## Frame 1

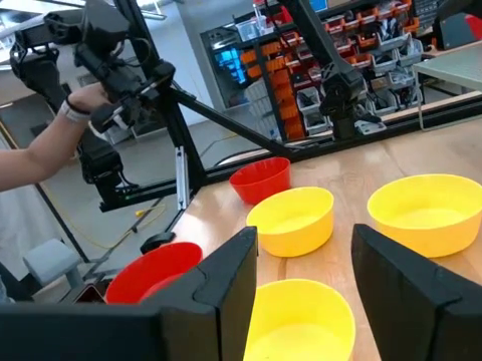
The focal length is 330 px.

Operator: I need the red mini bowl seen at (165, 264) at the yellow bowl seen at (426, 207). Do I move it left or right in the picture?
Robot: Right.
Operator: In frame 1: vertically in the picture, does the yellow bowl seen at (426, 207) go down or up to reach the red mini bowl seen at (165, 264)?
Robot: Down.
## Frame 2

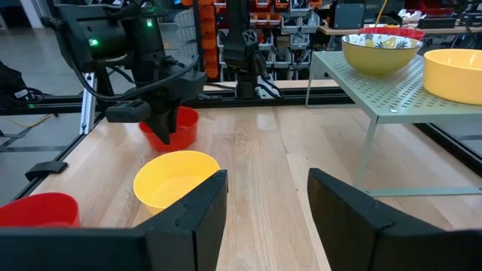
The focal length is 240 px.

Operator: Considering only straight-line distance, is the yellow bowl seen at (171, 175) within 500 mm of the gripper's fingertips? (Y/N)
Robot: Y.
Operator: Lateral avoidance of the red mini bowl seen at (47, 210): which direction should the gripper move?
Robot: Right.
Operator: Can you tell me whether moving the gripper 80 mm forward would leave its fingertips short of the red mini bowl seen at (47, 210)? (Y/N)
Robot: Y.
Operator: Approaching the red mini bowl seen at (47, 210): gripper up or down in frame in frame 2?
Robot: Down.
